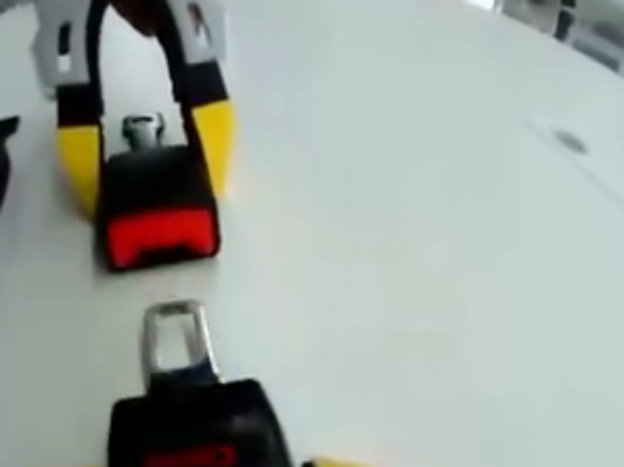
I'm trying to figure out if the surface at (229, 277) or the surface at (70, 382) is closer to the camera. Which? The surface at (70, 382)
Which lies at a shorter distance from the camera: the surface at (503, 430) or the surface at (488, 285)? The surface at (503, 430)
Judging by depth only, is the surface at (229, 285) nearer to the viewer than the surface at (93, 365)? Write 1 for yes and 0 for no. 0
Is it more than 2 in from the camera to the surface at (287, 411)? Write 1 for yes and 0 for no. 1
